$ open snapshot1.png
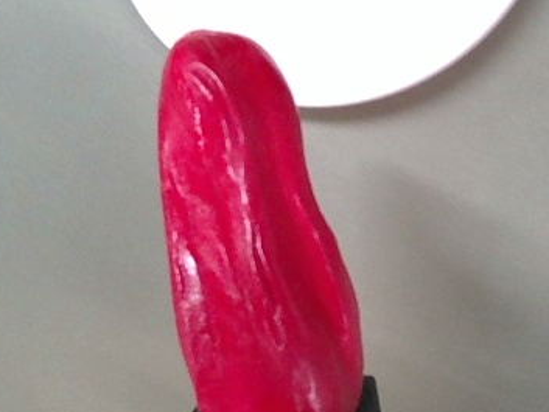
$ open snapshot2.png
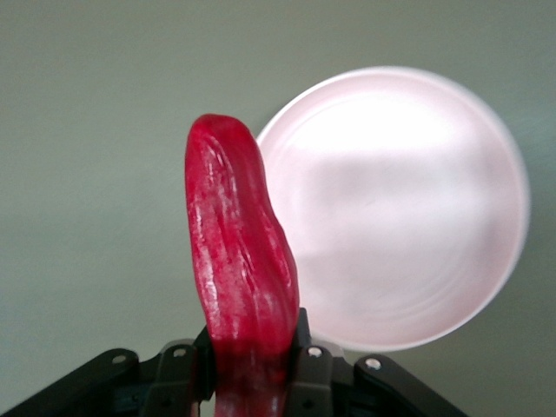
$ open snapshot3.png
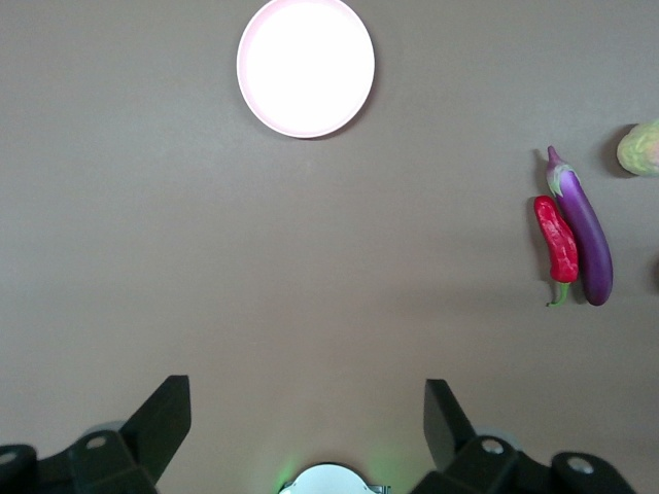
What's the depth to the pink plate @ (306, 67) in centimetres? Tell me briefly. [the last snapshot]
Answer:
The pink plate @ (306, 67) sits about 58 centimetres away.
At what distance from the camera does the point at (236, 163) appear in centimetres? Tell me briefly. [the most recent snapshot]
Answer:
Roughly 62 centimetres from the viewpoint.
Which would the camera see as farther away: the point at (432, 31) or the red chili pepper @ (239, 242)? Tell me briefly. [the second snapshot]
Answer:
The point at (432, 31) sits farther back.
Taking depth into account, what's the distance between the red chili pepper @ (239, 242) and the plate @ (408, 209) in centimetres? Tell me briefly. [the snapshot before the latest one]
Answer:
Around 18 centimetres, point to point.
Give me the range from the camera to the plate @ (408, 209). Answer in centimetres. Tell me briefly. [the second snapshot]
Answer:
The plate @ (408, 209) sits about 25 centimetres away.
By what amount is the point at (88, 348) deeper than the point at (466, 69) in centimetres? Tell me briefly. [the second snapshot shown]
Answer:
The point at (88, 348) is farther by 4 centimetres.
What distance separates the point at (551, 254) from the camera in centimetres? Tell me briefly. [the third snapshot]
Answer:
Maybe 59 centimetres.
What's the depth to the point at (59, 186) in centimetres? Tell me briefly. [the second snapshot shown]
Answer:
It's about 28 centimetres away.
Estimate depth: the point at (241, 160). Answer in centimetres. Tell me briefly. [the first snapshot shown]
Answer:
Roughly 11 centimetres.
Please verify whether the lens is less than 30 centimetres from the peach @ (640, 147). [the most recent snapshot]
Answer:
no
